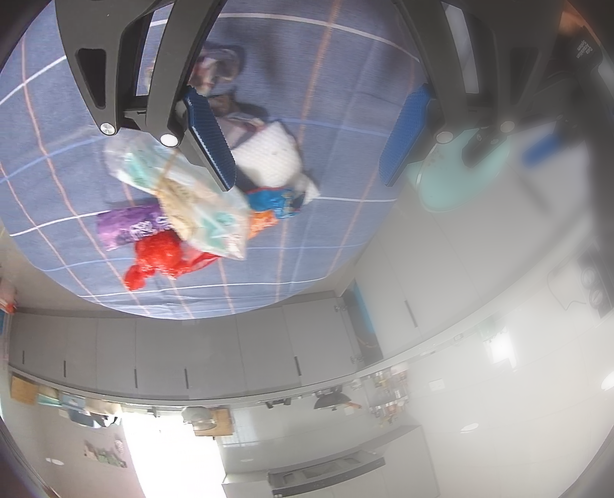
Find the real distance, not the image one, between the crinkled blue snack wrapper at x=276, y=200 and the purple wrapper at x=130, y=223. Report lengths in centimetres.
15.3

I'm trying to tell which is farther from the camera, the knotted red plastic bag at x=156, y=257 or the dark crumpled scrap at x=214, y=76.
knotted red plastic bag

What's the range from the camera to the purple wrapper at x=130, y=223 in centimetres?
18.8

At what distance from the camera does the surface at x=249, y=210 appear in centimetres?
19.5

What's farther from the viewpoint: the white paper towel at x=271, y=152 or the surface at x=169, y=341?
surface at x=169, y=341

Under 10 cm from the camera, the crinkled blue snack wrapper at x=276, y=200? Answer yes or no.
no

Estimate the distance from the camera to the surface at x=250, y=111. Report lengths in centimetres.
16.9

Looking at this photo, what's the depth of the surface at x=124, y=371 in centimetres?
115.9

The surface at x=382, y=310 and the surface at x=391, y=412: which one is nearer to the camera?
surface at x=382, y=310

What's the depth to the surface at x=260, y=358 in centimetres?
152.9

